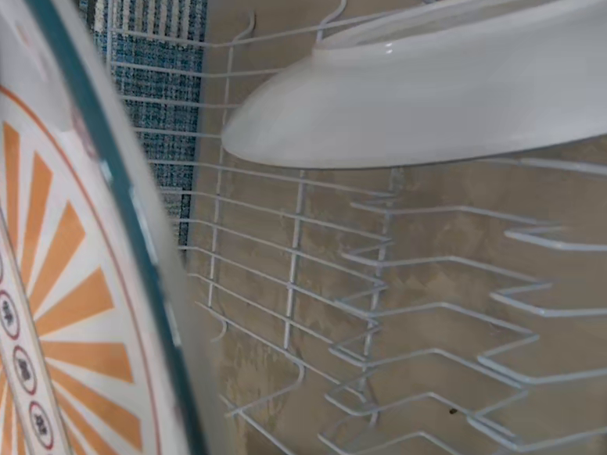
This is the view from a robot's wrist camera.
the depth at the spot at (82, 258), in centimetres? 10.0
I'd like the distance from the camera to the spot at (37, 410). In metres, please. 0.131
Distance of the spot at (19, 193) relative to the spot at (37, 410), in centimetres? 6.0
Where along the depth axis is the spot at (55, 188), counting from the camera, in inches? 3.9
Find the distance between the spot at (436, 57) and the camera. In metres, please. 0.172
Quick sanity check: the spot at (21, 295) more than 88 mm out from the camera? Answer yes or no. Yes
